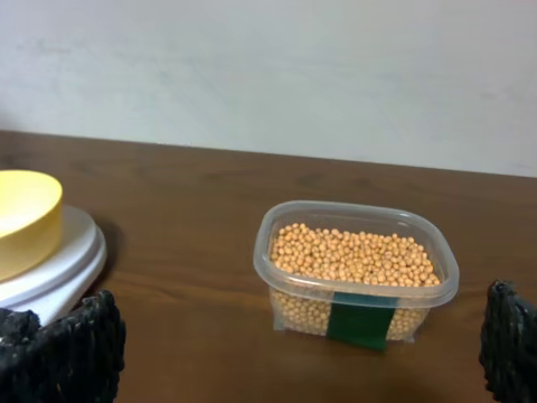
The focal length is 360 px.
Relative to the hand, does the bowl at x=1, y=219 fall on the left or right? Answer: left
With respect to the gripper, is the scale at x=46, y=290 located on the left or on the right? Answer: left
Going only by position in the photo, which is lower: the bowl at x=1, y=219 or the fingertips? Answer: the fingertips
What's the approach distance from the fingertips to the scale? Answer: approximately 15.6 cm
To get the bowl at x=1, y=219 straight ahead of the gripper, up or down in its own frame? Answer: down
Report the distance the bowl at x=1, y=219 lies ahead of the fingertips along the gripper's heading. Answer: approximately 21.9 cm
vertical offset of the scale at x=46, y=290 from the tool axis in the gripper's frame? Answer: down 11.3 cm
